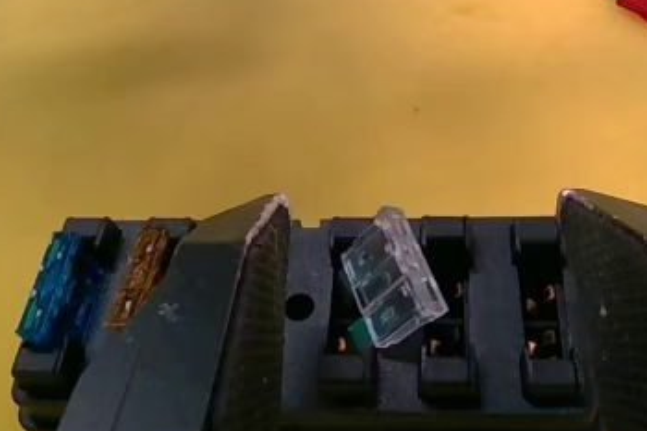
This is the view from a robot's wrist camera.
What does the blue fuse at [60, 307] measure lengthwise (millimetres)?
20 millimetres
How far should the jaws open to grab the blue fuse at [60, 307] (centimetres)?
1.0 centimetres
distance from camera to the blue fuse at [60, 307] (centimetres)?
11.9 centimetres
